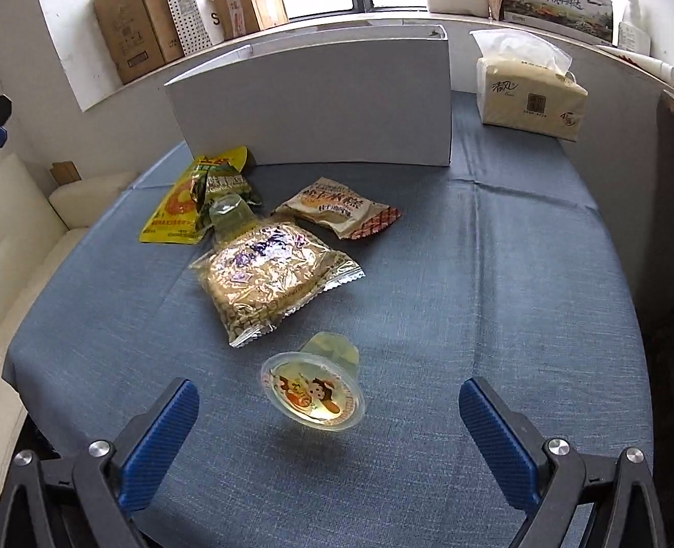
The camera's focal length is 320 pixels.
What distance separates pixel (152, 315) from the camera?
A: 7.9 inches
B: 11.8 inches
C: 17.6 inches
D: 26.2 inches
A: 7.9 inches

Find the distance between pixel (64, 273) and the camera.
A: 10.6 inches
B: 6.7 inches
A: 10.6 inches

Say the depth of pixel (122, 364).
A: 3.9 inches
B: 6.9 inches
B: 6.9 inches

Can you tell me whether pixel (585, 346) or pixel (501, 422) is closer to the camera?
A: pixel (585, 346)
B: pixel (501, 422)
B: pixel (501, 422)

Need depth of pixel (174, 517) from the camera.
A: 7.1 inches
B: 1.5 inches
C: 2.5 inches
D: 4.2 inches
D: 4.2 inches

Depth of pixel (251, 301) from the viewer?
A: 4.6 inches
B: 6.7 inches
B: 6.7 inches

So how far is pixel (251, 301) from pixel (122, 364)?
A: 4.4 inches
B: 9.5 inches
A: 4.4 inches

